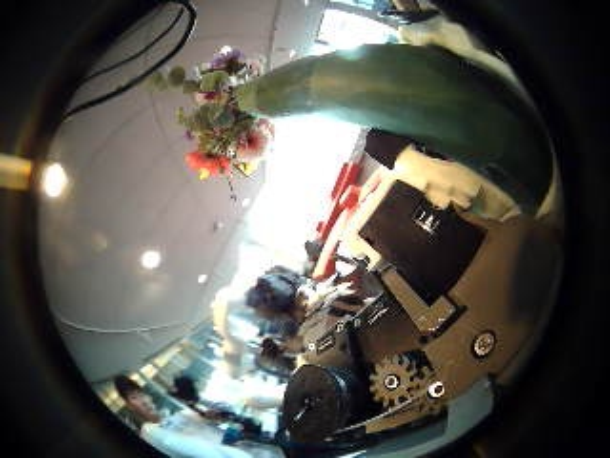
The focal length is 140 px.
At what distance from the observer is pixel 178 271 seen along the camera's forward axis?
192.1 cm

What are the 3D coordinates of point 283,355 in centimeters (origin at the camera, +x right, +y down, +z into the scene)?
(-3.3, 24.4, 20.9)

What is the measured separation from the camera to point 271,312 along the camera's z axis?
0.785 feet

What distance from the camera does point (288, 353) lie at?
21.2 centimetres

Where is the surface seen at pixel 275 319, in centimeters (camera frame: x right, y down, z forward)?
(-4.6, 17.2, 23.2)

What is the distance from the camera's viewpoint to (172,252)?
172.1cm

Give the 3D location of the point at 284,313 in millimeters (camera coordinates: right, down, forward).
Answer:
(-29, 161, 236)

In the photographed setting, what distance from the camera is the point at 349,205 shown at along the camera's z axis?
2727 mm

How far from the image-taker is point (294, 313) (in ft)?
0.77

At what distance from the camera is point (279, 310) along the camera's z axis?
24.0 centimetres

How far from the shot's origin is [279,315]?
0.23 m

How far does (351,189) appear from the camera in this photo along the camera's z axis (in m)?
2.55
